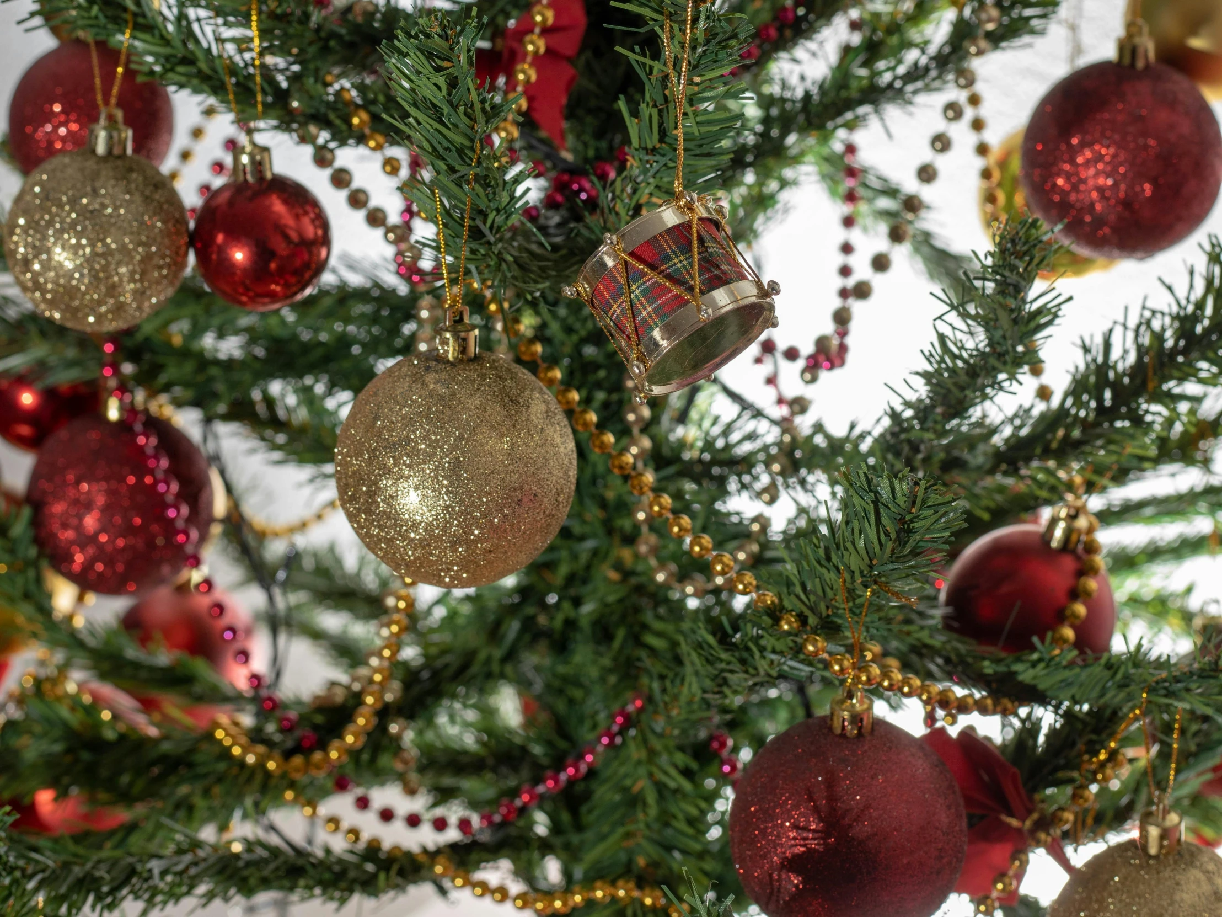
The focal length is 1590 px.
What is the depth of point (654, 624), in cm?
50.4
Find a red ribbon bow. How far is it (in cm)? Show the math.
Pixel: (991, 802)
Edge pixels: (964, 729), (1016, 900)
Apparent size = √((1016 − 964)² + (900 − 729)²) = 179 px
Physical size ≈ 5.1 cm
Depth = focal length × physical size ÷ apparent size = 1590 × 5.1 ÷ 179 = 45.3 cm
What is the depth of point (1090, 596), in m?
0.48
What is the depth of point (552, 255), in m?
0.42
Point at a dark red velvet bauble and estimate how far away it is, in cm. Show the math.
Pixel: (119, 502)
Edge pixels: (31, 502), (212, 500)
Apparent size = √((212 − 31)² + (502 − 500)²) = 181 px
Physical size ≈ 6.2 cm
Depth = focal length × physical size ÷ apparent size = 1590 × 6.2 ÷ 181 = 54.5 cm
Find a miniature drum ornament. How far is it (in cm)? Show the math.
Pixel: (676, 295)
Edge pixels: (632, 222), (717, 368)
Apparent size = √((717 − 632)² + (368 − 222)²) = 169 px
Physical size ≈ 4.2 cm
Depth = focal length × physical size ÷ apparent size = 1590 × 4.2 ÷ 169 = 39.5 cm
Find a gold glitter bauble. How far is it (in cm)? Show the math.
Pixel: (455, 470)
Edge pixels: (335, 457), (574, 479)
Apparent size = √((574 − 335)² + (479 − 457)²) = 240 px
Physical size ≈ 5.9 cm
Depth = focal length × physical size ÷ apparent size = 1590 × 5.9 ÷ 240 = 39.1 cm
